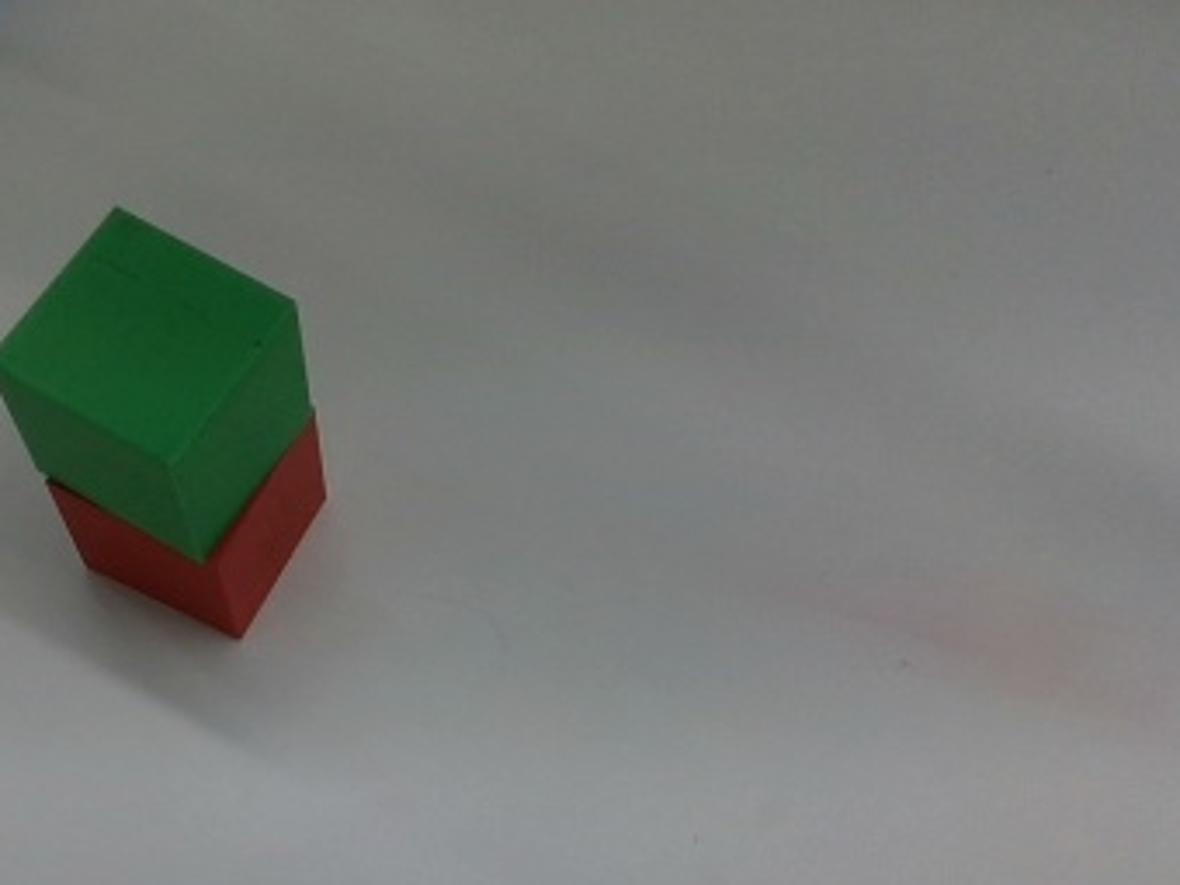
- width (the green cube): 6.7 centimetres.
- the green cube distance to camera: 33.9 centimetres.
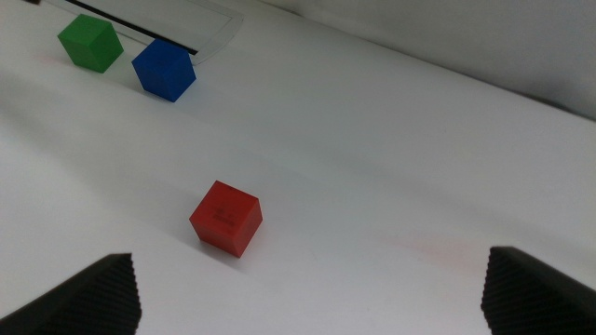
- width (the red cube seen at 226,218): 6.4 centimetres.
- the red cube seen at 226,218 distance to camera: 39.8 centimetres.
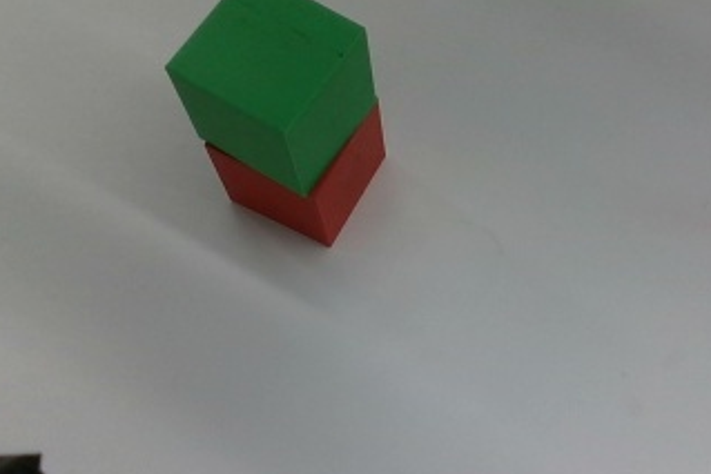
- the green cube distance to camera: 33.7 centimetres.
